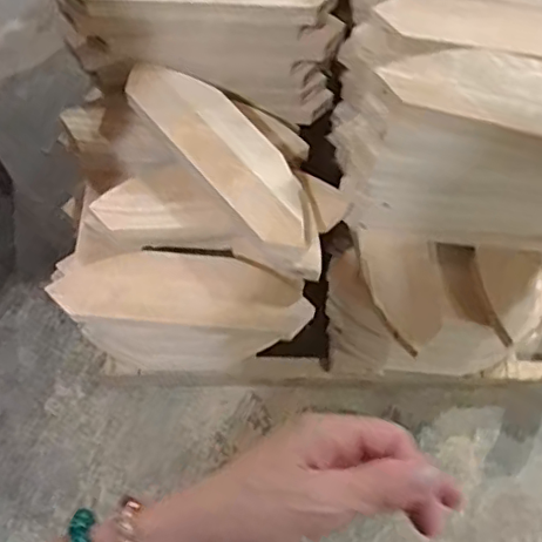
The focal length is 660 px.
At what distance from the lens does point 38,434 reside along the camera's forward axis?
3.902 ft

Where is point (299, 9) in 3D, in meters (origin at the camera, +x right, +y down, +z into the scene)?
(0.035, -0.321, 0.809)

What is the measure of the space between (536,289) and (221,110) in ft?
1.580

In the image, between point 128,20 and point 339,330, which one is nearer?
point 128,20

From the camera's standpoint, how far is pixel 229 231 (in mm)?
832

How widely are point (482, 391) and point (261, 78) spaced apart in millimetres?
720

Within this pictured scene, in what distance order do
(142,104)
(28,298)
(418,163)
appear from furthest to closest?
(28,298) → (142,104) → (418,163)

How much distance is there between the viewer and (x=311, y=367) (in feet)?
3.896

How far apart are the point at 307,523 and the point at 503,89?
0.543 meters

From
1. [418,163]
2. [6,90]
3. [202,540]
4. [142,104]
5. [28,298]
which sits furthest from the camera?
[6,90]

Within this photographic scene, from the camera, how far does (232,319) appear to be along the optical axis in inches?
32.16

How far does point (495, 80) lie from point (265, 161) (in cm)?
27.8

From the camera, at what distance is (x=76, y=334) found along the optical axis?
124.6 centimetres

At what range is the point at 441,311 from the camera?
0.914 m

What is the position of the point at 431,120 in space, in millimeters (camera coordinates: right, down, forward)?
(168, -158, 692)

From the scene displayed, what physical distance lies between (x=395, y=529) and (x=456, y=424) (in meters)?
0.217

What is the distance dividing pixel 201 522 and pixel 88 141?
72.2cm

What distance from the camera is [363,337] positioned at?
1.141 meters

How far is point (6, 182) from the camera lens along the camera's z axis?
134.6 centimetres

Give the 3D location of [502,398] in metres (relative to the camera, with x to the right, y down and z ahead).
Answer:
(0.432, 0.237, 1.244)

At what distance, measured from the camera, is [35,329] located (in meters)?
1.260

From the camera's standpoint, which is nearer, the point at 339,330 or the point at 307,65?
the point at 307,65
